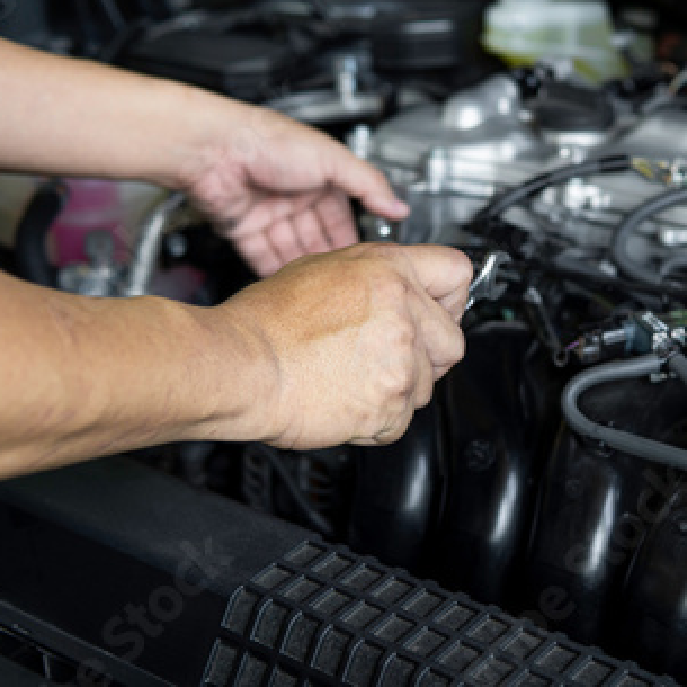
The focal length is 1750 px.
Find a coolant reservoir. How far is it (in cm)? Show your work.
Pixel: (550, 25)
Edges: (494, 3), (625, 64)
Size in pixels = √((625 - 494)² + (64 - 3)²) = 145 px
Real size ≈ 13.2 cm
Depth = focal length · real size / size in pixels = 1750 · 13.2 / 145 = 159.3 cm
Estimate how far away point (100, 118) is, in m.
1.20
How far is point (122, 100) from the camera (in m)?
1.20
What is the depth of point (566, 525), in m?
1.06
